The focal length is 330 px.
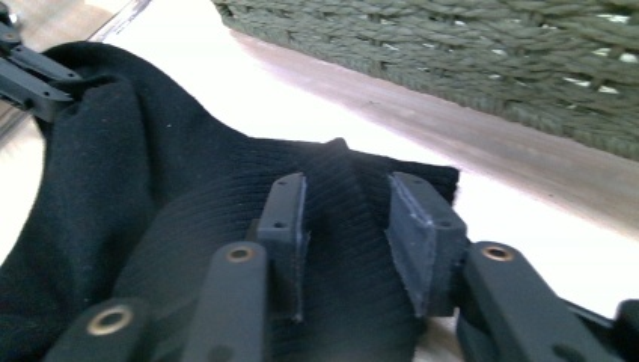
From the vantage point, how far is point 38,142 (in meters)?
0.206

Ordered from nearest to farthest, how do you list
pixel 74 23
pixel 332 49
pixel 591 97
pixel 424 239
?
pixel 424 239 < pixel 591 97 < pixel 332 49 < pixel 74 23

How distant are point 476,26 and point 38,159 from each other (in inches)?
9.57

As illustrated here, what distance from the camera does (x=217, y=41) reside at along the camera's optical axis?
201 mm

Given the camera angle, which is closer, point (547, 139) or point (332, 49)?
point (547, 139)

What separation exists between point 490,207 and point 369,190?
0.042 m

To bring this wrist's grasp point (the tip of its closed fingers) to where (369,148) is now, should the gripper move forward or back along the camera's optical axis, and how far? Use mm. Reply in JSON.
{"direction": "forward", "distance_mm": 22}

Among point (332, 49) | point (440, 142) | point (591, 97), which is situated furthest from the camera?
point (332, 49)

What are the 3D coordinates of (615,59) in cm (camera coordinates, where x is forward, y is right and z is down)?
(8.4, 7.7, -3.1)

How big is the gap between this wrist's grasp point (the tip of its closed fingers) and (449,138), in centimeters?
5.0

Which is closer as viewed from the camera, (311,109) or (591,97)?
(591,97)

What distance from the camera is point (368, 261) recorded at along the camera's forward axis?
9.1cm

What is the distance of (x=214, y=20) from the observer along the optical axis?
0.213 meters

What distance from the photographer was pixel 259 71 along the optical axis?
176mm

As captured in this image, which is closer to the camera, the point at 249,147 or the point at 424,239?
the point at 424,239

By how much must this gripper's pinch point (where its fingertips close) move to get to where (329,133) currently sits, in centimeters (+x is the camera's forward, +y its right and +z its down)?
(3.1, -0.4, -2.9)

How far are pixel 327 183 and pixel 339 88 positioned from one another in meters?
0.061

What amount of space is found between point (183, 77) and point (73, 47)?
88 millimetres

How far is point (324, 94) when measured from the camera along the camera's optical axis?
15.5 centimetres

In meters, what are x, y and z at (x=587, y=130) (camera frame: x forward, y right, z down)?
(0.104, 0.087, -0.016)

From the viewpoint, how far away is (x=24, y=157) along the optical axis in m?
0.202

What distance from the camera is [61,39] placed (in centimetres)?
26.4

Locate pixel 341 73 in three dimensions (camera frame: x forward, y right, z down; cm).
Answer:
(15.8, 1.1, -5.2)

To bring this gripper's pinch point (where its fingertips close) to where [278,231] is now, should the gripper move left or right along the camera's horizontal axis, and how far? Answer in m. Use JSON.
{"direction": "left", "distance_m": 0.018}

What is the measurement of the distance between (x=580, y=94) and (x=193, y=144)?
15.2cm

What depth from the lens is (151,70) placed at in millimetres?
193

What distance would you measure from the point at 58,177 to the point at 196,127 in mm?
62
